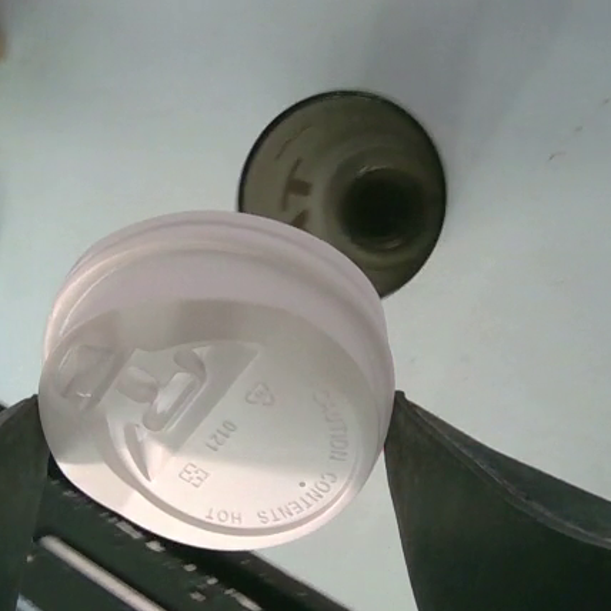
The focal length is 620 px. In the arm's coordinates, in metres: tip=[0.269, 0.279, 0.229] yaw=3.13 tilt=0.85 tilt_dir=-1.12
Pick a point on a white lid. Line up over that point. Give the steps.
White lid: pixel (219, 371)
Where the gripper would land: (215, 412)
Gap right in the image ≈ 0.008 m
Gap up in the image ≈ 0.014 m
Image right, in the arm's axes = (cos(yaw), sin(yaw)) = (cos(3.13), sin(3.13)) = (-1.000, 0.012)
Image up, in the arm's axes = (-sin(yaw), cos(yaw)) = (-0.012, -1.000)
Move = gap right × image right + gap up × image up = 0.008 × (-1.000, 0.012) + 0.014 × (-0.012, -1.000) = (-0.008, -0.014) m
Goal = tip + move = (0.269, 0.279) + (-0.008, -0.014) = (0.261, 0.265) m
Length of the move = √((-0.008)² + (-0.014)²) = 0.016 m
Already lined up (within 0.02 m)? 0.016 < 0.02, so yes
